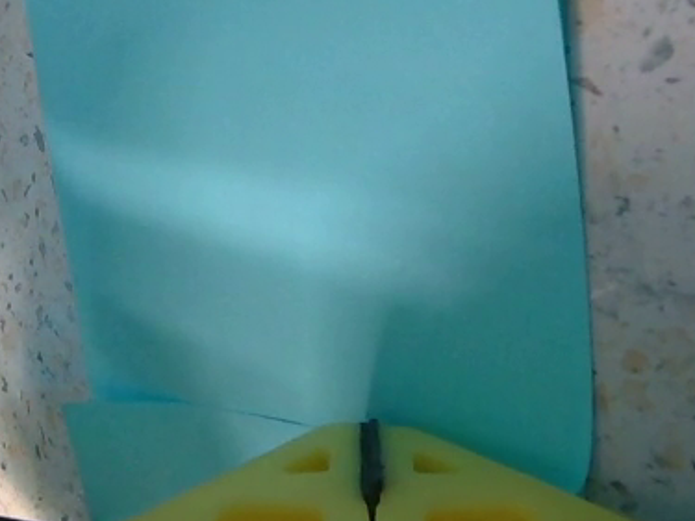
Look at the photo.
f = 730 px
What's the z-distance of pixel x=91, y=201 from the camera in millimetres? Answer: 128mm
How far from the camera would you say pixel x=404, y=282 is in millimetres? Answer: 88mm
Pixel x=356, y=8 and pixel x=37, y=317: how much farther off is the second one in millimetres? Answer: 66mm
So how far away from us is pixel x=45, y=473 in this picture in millimetres? Answer: 161mm
what's the gap in depth from the paper near x=308, y=78 to pixel x=97, y=462
Report lengths in millimetres. Answer: 53mm
dist the paper near x=308, y=78 to pixel x=97, y=462 in millimetres? Answer: 92mm
